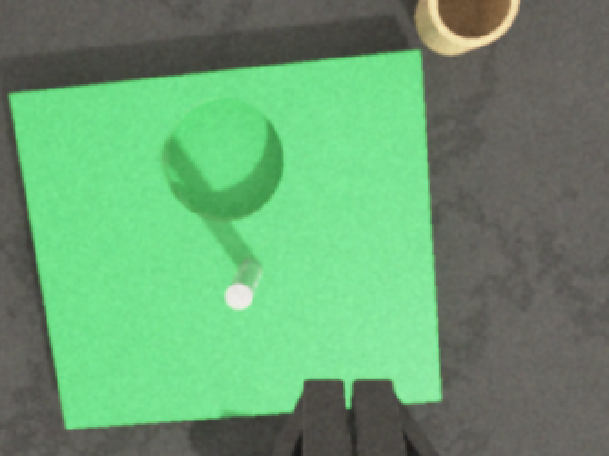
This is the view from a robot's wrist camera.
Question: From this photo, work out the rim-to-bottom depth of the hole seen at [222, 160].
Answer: 0.6 inches

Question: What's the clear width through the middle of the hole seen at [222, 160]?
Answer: 2.1 inches

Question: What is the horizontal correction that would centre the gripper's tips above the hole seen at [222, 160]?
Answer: 2.1 inches

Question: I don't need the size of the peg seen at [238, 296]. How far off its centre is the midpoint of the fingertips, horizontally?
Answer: 1.6 inches

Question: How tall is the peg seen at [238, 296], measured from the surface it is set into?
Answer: 2.1 inches

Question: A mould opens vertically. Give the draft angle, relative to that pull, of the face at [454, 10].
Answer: 90°

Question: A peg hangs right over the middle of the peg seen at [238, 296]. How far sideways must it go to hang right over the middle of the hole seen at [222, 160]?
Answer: 1.9 inches

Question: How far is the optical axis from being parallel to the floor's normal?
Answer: 8°

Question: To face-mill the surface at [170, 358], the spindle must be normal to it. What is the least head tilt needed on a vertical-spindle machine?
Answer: 0°

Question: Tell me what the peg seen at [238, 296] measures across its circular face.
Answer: 0.4 inches

